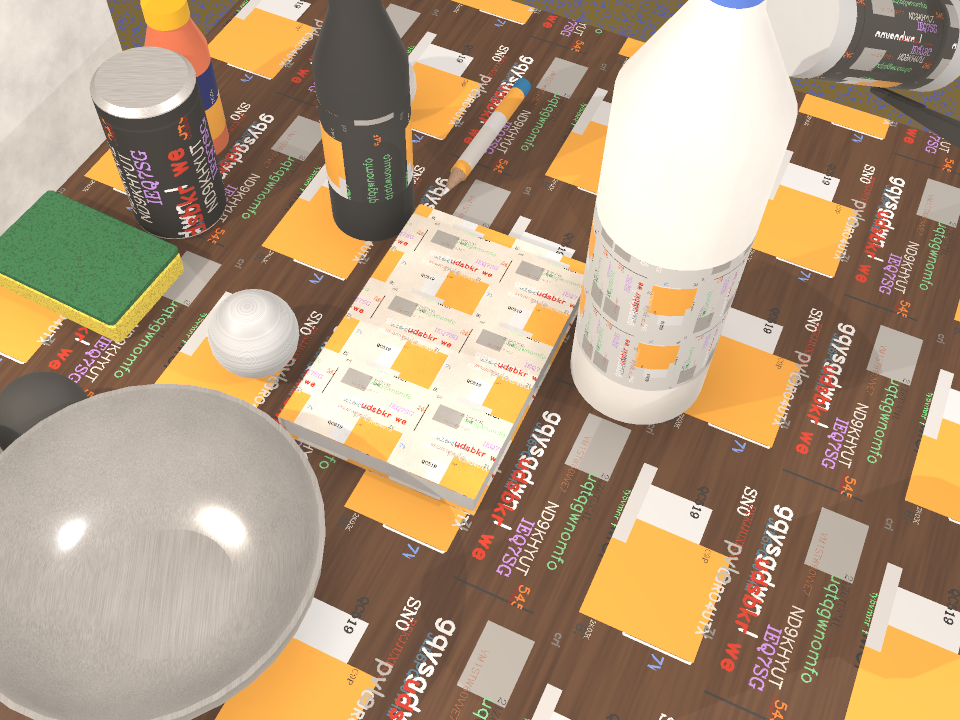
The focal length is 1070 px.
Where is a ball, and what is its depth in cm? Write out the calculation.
Position in the image: (253, 333)
Opposite edges: (208, 333), (298, 333)
Size in pixels = 298 - 208 = 90 px
Real size ≈ 5.5 cm
Depth = focal length * real size / size in pixels = 1070 * 5.5 / 90 = 65.4 cm
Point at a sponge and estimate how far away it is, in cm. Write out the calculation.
Position in the image: (86, 265)
Opposite edges: (8, 228), (158, 299)
Size in pixels = sqrt((158 - 8)^2 + (299 - 228)^2) = 166 px
Real size ≈ 11.6 cm
Depth = focal length * real size / size in pixels = 1070 * 11.6 / 166 = 74.8 cm
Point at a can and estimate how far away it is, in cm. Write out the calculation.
Position in the image: (160, 140)
Opposite edges: (130, 49), (197, 234)
Size in pixels = sqrt((197 - 130)^2 + (234 - 49)^2) = 197 px
Real size ≈ 13.1 cm
Depth = focal length * real size / size in pixels = 1070 * 13.1 / 197 = 71.2 cm
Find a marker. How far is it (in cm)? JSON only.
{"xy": [487, 133], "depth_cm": 81.0}
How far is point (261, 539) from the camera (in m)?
0.62
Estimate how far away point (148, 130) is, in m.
0.67
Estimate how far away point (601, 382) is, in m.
0.66
